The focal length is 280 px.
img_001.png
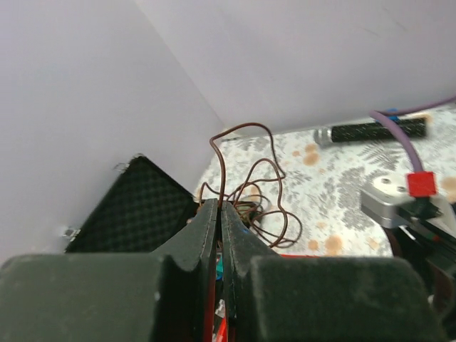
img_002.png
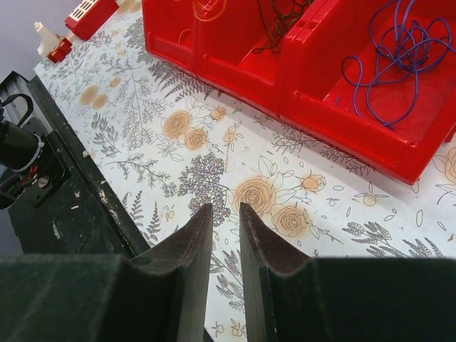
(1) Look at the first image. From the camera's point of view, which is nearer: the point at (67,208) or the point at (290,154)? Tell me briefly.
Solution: The point at (67,208) is nearer.
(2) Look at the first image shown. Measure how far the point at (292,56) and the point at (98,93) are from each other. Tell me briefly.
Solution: I get 47.5 cm.
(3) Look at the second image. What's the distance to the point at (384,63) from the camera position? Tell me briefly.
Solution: I'd estimate 25.8 cm.
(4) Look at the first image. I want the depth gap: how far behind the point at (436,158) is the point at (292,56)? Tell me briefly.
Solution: Estimated 15.2 cm.
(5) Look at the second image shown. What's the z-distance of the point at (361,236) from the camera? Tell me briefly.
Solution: Estimated at 21.2 cm.
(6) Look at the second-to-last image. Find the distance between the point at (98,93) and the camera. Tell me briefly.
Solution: Looks like 66.7 cm.
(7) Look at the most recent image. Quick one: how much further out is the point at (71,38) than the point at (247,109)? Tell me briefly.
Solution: The gap is 28.0 cm.
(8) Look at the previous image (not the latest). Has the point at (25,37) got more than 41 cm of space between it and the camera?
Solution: yep
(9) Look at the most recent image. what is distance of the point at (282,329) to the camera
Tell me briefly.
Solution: Roughly 4.5 cm from the viewpoint.
